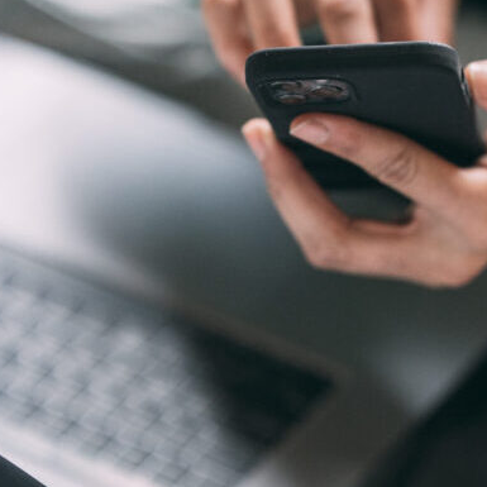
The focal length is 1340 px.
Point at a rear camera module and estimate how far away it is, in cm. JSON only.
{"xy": [309, 91], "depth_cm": 43.5}
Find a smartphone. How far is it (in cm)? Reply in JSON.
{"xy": [369, 98], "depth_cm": 43.7}
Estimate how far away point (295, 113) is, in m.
0.45
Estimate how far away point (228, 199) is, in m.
0.60
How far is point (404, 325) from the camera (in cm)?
54.7
